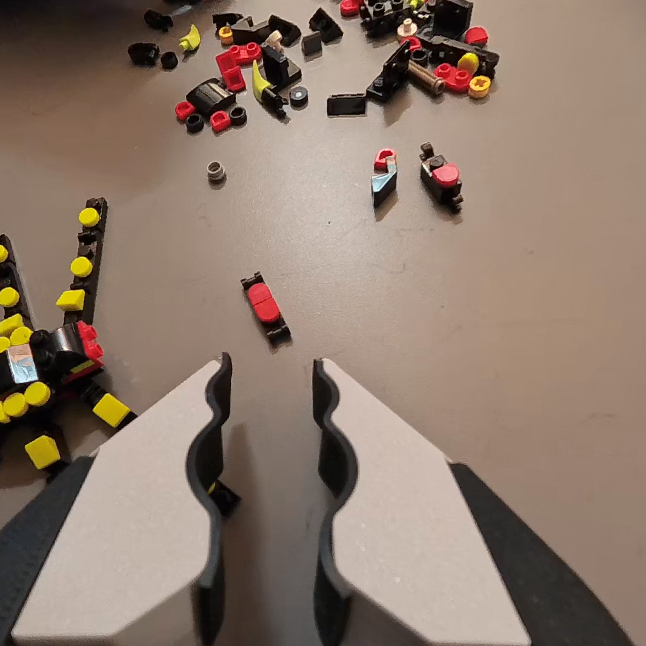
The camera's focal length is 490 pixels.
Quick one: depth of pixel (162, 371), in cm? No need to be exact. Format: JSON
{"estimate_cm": 17}
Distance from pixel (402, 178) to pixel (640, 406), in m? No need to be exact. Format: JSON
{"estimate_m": 0.11}
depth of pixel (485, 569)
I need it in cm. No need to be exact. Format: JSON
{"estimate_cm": 7}
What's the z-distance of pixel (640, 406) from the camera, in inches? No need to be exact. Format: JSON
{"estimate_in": 6}
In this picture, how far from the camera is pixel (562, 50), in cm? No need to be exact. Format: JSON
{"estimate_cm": 23}
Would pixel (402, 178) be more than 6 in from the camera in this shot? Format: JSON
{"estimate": true}
